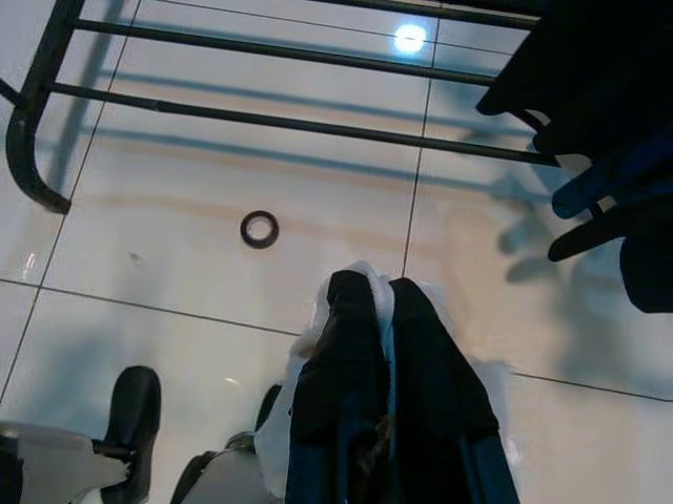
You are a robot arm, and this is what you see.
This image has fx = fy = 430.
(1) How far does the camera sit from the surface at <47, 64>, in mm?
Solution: 635 mm
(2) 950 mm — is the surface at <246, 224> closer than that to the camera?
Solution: yes
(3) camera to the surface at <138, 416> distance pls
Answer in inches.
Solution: 22.3 in
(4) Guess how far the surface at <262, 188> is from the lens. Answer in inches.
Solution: 26.8 in
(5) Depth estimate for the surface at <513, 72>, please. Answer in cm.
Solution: 44.3 cm
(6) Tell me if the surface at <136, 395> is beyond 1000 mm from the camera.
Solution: no
